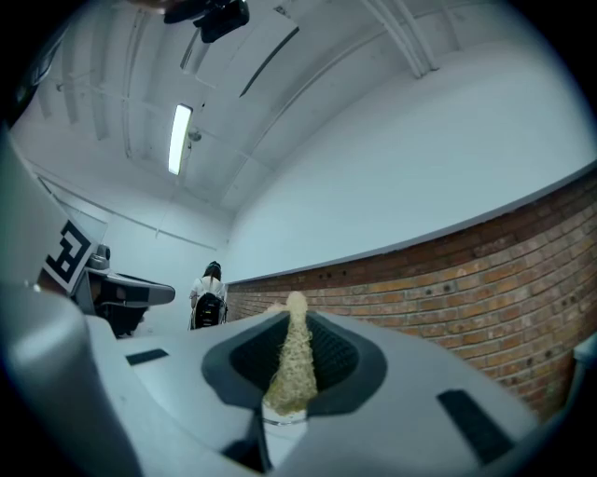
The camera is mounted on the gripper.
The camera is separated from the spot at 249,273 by 154.4 centimetres.
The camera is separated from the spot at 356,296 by 74.0 centimetres.
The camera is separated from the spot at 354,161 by 87.6 centimetres.
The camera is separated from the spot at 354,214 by 76.4 centimetres.
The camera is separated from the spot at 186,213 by 239.7 centimetres.
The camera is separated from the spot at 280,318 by 9.7 centimetres.
